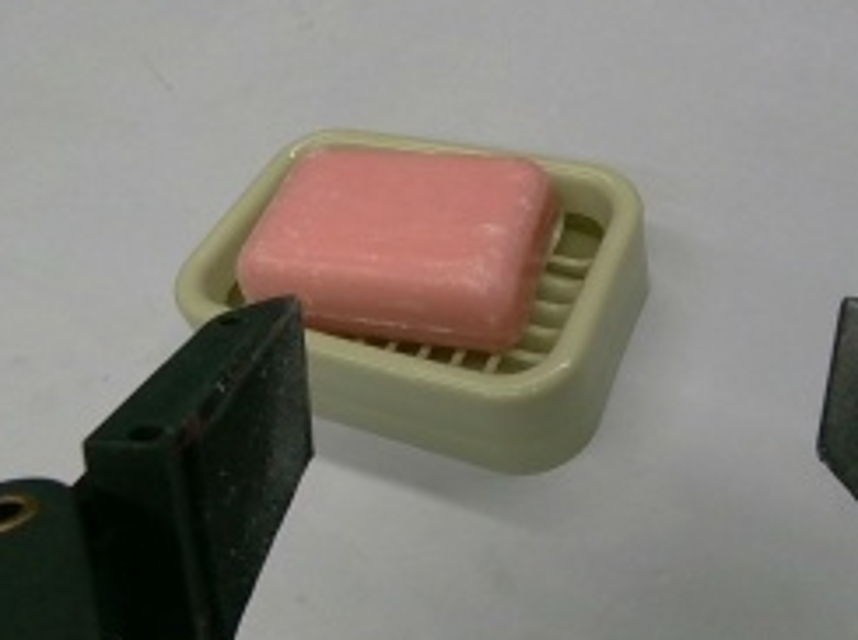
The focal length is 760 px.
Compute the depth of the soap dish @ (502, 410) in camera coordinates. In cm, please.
17.9 cm
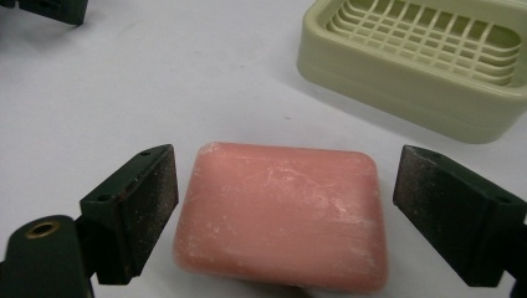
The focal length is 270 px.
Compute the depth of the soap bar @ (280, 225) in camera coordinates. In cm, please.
9.7 cm
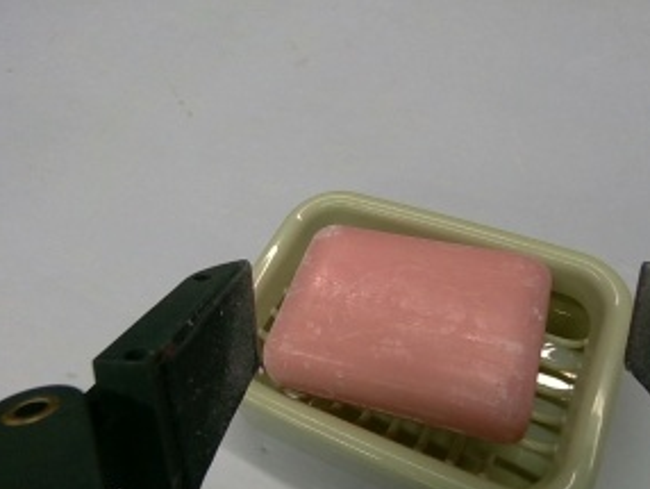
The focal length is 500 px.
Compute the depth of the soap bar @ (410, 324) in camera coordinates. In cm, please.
13.7 cm
